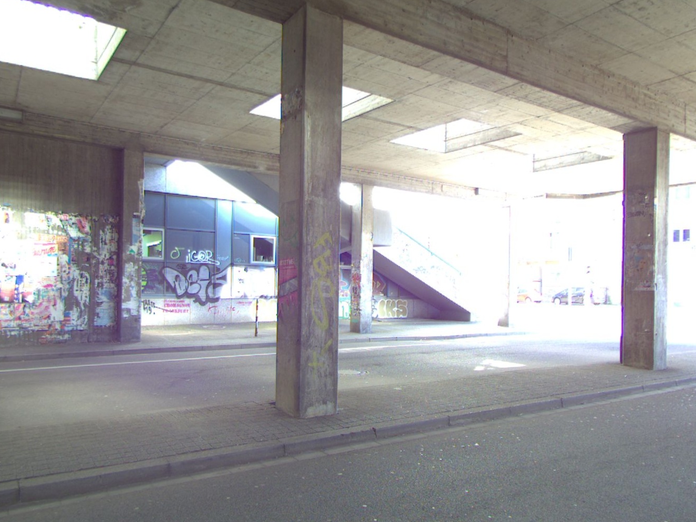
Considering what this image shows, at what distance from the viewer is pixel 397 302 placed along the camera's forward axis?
21.9 m

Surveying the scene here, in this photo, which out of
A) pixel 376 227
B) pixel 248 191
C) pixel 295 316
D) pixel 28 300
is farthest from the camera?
pixel 376 227

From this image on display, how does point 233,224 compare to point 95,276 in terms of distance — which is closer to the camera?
point 95,276

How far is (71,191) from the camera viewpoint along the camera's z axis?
11.3 m

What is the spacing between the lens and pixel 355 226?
16.1 metres

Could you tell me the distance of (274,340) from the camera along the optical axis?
5434mm

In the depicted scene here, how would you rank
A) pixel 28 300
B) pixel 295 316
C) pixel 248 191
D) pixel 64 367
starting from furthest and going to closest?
pixel 248 191
pixel 28 300
pixel 64 367
pixel 295 316

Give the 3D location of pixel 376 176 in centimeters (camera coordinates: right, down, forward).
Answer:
(84, -253, 1642)

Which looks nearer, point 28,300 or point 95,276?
point 28,300

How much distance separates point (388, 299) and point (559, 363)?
40.8 ft

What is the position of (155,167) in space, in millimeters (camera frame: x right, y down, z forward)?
(-6045, -2815, 15827)

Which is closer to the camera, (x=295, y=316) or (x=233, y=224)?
(x=295, y=316)

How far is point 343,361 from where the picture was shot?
9.61 meters

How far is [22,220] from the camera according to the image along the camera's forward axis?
1071 centimetres

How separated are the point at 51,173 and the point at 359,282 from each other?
29.2ft

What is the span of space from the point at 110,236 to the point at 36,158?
223 cm

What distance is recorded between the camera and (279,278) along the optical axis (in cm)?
549

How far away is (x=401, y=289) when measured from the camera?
2199 cm

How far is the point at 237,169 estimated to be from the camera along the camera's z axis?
581 inches

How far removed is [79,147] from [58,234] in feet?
6.54

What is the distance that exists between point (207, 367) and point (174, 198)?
9058 mm

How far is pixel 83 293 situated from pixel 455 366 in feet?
27.3

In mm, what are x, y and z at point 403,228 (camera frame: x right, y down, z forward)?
(2283, -1313, 22157)
